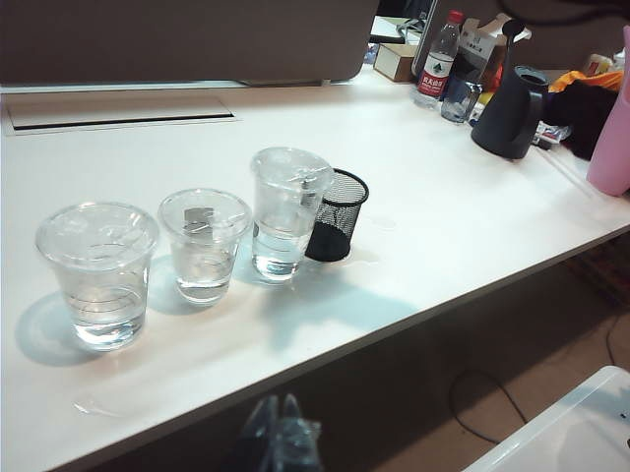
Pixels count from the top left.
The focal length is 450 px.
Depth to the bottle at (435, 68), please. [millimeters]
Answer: 1161 mm
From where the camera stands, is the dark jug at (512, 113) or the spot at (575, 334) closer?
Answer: the dark jug at (512, 113)
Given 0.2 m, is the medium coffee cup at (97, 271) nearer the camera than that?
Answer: no
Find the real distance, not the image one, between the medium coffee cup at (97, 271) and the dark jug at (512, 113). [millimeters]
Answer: 926 mm
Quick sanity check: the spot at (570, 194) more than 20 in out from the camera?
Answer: yes
